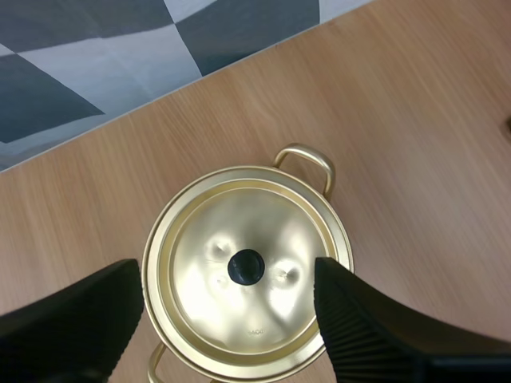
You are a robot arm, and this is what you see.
> Is the lid knob near 245,267's width bigger than 6.9 centimeters? Write 1 for yes and 0 for no.
0
